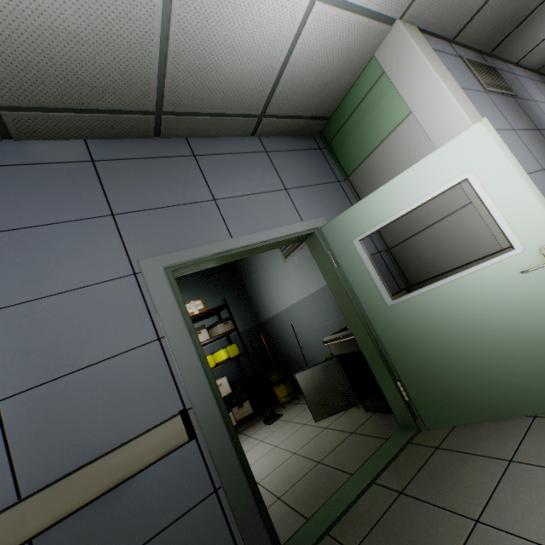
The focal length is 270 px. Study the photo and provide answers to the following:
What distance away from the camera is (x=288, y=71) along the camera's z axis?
2.37m

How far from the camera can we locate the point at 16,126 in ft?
6.01

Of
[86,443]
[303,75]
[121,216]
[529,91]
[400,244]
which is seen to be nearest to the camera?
[86,443]

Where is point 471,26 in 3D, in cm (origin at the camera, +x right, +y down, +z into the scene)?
(209, -258, 286)

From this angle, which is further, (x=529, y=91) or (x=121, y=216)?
(x=529, y=91)

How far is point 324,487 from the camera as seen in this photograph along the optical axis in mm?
2279

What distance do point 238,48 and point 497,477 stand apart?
3.31 meters

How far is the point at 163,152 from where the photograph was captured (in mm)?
2393

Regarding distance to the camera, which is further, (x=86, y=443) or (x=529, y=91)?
(x=529, y=91)

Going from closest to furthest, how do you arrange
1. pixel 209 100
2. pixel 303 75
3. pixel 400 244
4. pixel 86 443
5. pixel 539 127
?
pixel 86 443
pixel 209 100
pixel 303 75
pixel 400 244
pixel 539 127

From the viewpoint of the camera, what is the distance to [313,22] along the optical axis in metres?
2.07

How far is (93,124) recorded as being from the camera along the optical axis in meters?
2.05

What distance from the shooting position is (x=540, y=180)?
2463 mm

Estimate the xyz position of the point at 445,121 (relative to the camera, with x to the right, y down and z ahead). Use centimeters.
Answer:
(146, -128, 230)

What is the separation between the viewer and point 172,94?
210cm

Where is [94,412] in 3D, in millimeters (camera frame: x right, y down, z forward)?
(-1010, 793, 1543)

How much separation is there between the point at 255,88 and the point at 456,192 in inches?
78.3

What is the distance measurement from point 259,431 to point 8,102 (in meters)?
4.71

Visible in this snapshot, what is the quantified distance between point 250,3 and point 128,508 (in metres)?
3.09

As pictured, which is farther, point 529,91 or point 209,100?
point 529,91

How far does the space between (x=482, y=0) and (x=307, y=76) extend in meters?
1.85

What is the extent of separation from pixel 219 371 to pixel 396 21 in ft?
18.5

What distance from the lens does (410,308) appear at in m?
2.32
